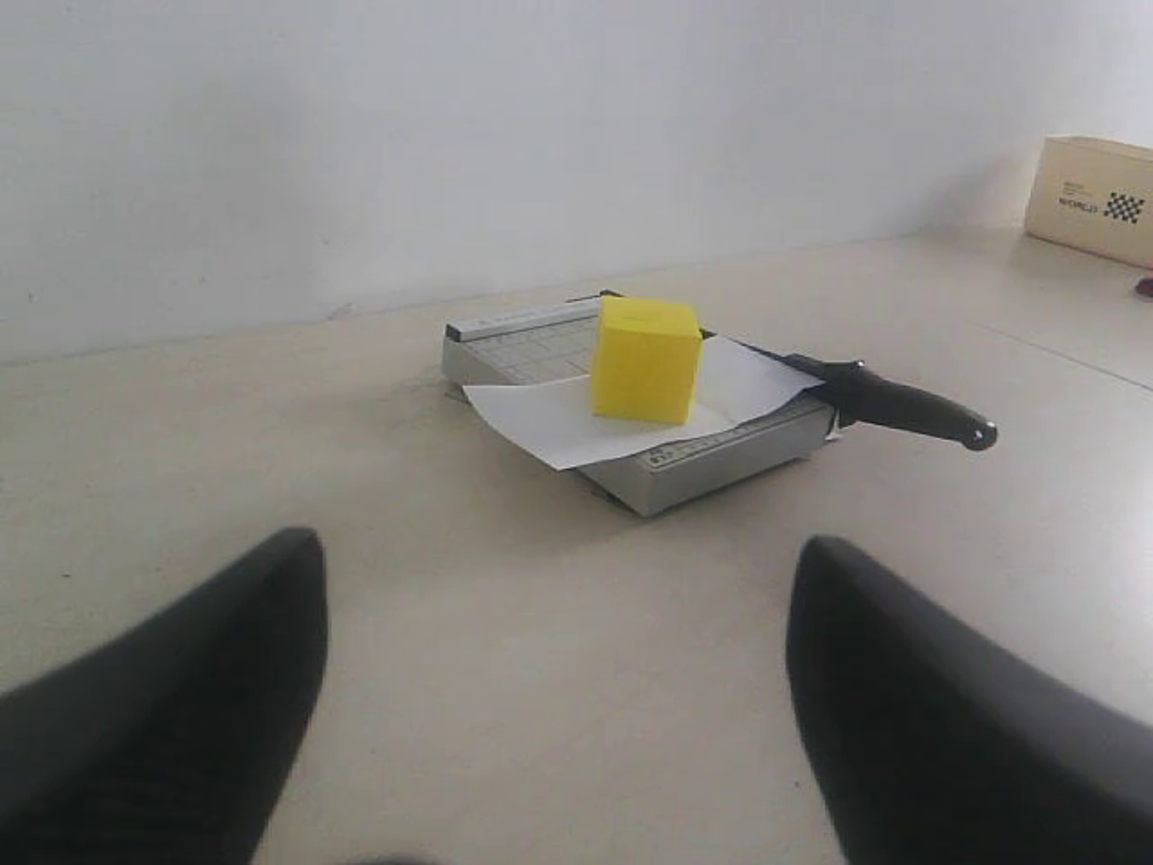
With the cardboard box at [1090, 202] as reference, camera depth of the paper at [743, 386]: closer.
To reach the paper at [743, 386], the cardboard box at [1090, 202] would have to move horizontally in the image, toward the left.
the depth move for the cardboard box at [1090, 202] to reach the yellow cube at [645, 355], relative to the camera, is closer
